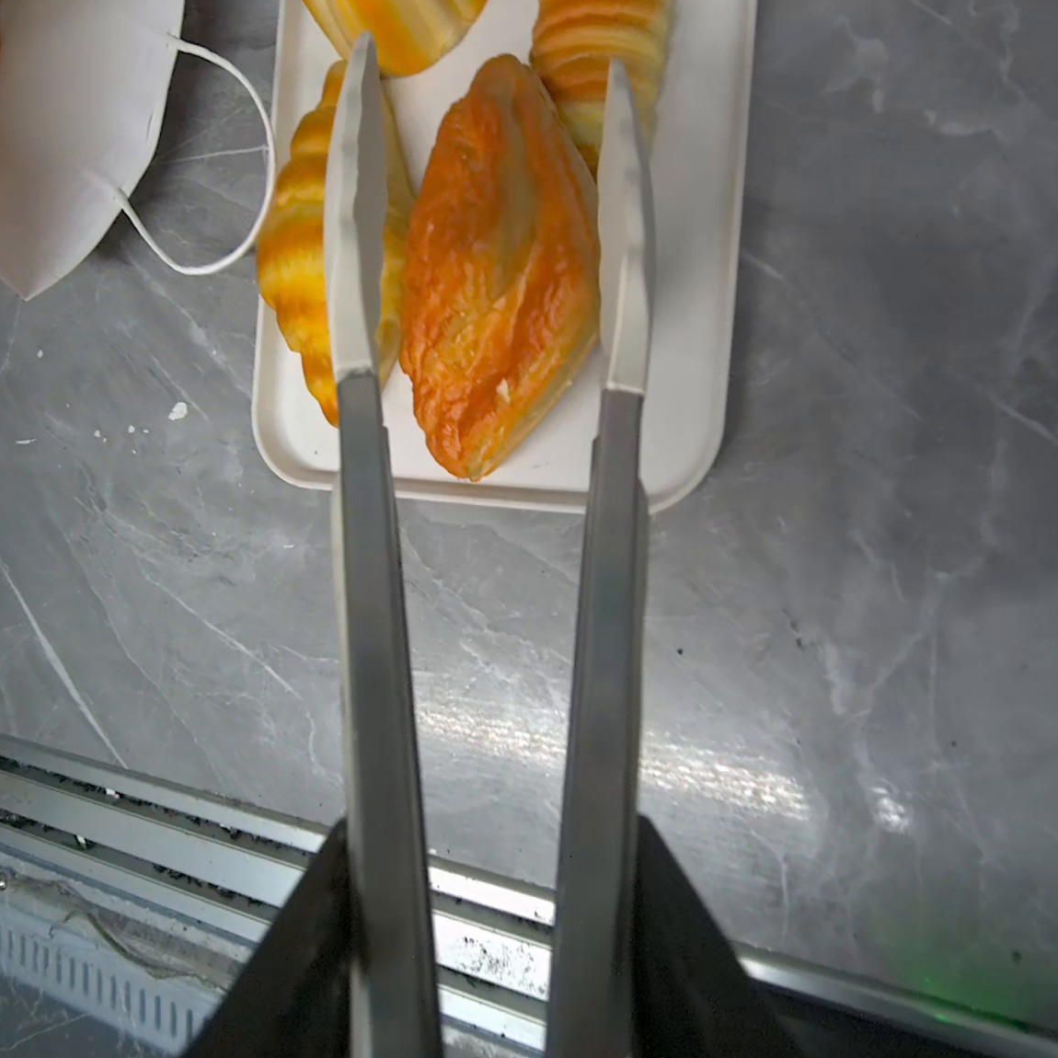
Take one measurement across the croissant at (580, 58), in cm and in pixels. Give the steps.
Real span ≈ 5.0 cm
Edge pixels: (532, 52), (661, 70)
Span in the image = √((661 − 532)² + (70 − 52)²) = 130 px
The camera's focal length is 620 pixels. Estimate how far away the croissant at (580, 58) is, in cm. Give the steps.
Depth = focal length × real span ÷ span in the image = 620 × 5.0 ÷ 130 = 23.8 cm
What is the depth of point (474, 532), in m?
0.28
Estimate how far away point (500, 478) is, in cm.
27.3
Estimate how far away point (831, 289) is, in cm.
23.2
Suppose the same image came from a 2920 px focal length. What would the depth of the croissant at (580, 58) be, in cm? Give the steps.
Depth = focal length × real span ÷ span in the image = 2920 × 5.0 ÷ 130 = 112.3 cm
